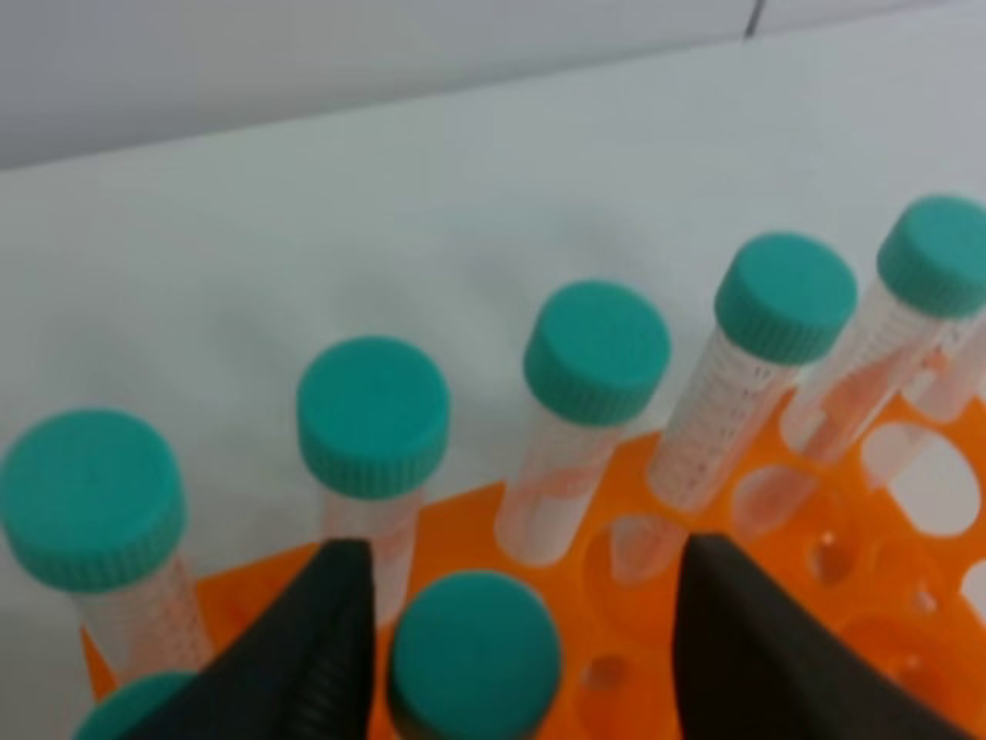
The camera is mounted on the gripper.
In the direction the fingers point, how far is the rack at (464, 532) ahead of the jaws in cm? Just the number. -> 5.2
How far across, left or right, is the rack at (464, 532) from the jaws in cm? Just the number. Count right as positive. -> -1.0
